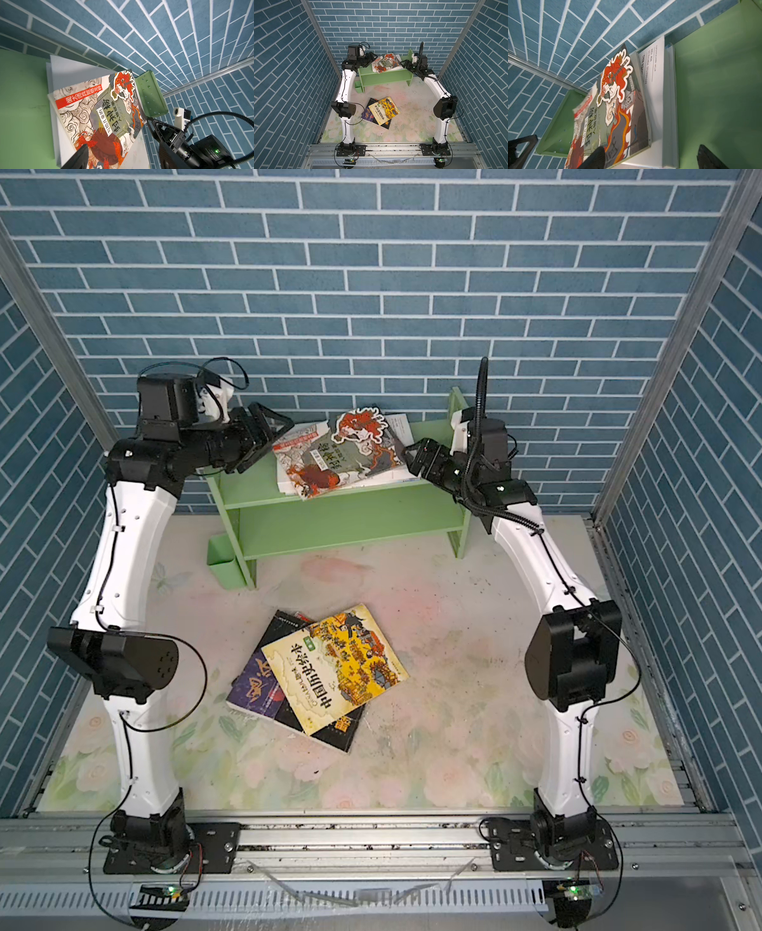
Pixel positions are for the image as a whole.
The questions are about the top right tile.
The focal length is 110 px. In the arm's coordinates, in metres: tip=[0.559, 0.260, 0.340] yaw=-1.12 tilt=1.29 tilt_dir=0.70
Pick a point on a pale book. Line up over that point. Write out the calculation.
Pale book: pixel (670, 107)
Going straight down, the gripper lands at: (657, 153)
Error right in the image ≈ 0.011 m
Error up in the image ≈ 0.049 m
Image right, in the arm's axes = (cos(yaw), sin(yaw)) = (cos(-1.12), sin(-1.12)) = (0.436, -0.900)
Image up, in the arm's axes = (-sin(yaw), cos(yaw)) = (0.900, 0.436)
Move = error right * image right + error up * image up = 0.011 * (0.436, -0.900) + 0.049 * (0.900, 0.436) = (0.049, 0.011) m
Goal = tip + move = (0.559, 0.260) + (0.049, 0.011) = (0.608, 0.271) m
Length of the move = sqrt(0.049^2 + 0.011^2) = 0.050 m
Lined up already (within 0.02 m)? 0.050 >= 0.02, so no
